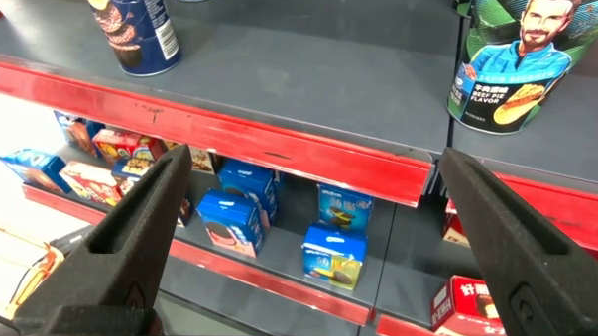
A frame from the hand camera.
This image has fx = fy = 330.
> How far does the camera sit from the green can at (521, 52)?
0.208 meters
> Farther one, the point at (222, 292) or the point at (484, 141)?
the point at (222, 292)
> Which sits in front relative to the camera, the point at (480, 105) or the point at (131, 73)?
the point at (480, 105)
